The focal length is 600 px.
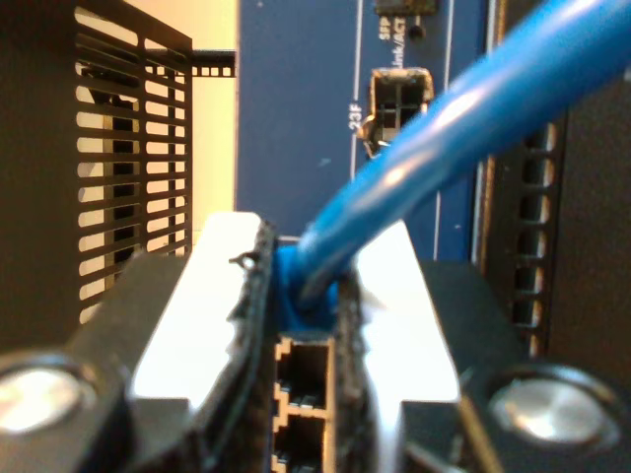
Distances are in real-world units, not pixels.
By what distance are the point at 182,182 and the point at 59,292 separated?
22.0 cm

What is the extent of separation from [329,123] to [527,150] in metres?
0.037

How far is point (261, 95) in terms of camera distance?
11.8cm

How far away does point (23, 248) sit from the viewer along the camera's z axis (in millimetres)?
311

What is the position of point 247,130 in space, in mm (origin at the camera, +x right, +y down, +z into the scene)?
(-15, -21, 119)

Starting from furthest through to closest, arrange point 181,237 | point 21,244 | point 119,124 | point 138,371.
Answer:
1. point 181,237
2. point 119,124
3. point 21,244
4. point 138,371

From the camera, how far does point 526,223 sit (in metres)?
0.104

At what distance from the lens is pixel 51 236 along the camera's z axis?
13.25 inches

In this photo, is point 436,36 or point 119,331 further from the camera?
point 436,36

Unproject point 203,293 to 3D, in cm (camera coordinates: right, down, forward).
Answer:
(-1.7, 0.8, 8.3)

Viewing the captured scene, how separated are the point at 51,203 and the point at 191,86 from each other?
24.9cm

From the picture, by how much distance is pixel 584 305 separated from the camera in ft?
0.343

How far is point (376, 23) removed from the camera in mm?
114

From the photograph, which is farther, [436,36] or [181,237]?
[181,237]

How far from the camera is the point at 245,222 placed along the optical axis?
0.347 ft

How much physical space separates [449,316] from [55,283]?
0.315 m

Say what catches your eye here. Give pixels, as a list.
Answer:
- cable [463,117]

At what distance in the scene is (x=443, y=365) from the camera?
0.069m
